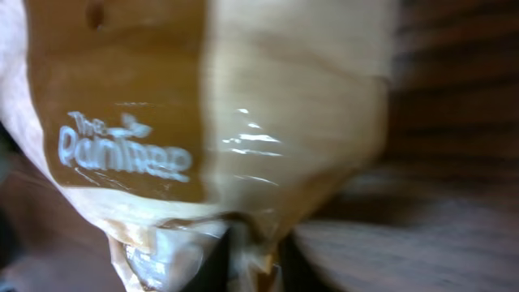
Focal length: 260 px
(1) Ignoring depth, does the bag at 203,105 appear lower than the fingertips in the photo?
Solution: No
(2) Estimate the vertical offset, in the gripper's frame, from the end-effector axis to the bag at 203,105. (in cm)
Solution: 4.4 centimetres up
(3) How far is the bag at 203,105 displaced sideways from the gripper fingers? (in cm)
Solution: 2.0 centimetres to the left
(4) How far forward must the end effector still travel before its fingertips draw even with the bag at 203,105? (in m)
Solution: Approx. 0.022 metres
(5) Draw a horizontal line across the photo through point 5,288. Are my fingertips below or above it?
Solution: Above
